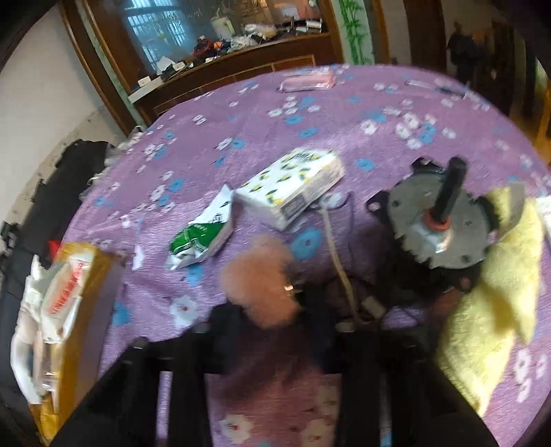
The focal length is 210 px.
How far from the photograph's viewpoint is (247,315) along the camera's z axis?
0.093 meters

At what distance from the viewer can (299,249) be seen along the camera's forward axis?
0.457ft

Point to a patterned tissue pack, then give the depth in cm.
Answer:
[293, 187], 13.4 cm

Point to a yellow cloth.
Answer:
(496,303)

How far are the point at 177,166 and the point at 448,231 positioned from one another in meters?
0.304

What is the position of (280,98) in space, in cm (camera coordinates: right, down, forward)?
(1.3, -24.0, 32.3)

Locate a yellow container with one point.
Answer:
(81, 249)

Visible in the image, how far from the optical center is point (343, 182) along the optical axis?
6.46 inches

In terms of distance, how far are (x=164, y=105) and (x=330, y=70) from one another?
1063 millimetres

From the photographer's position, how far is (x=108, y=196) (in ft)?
0.984

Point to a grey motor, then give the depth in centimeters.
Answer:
[444, 224], 6.5 centimeters

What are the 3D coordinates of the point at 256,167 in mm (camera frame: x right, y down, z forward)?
(-17, -66, 207)

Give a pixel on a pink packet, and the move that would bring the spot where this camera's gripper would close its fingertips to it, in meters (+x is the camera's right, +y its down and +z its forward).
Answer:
(307, 81), offset (0.060, -0.313, 0.182)

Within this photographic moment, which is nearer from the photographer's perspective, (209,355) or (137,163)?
(209,355)

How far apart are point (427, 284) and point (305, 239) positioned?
0.085 m

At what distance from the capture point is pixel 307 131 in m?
0.230

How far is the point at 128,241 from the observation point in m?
0.200

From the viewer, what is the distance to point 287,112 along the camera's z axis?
0.277 m

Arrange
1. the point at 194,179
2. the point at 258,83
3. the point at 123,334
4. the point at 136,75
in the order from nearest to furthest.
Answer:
the point at 123,334 < the point at 194,179 < the point at 258,83 < the point at 136,75

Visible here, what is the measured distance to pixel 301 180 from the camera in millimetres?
137

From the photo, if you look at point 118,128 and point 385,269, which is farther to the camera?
point 118,128

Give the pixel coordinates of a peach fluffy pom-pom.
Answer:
(258,285)

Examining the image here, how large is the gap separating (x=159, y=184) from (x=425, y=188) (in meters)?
0.289
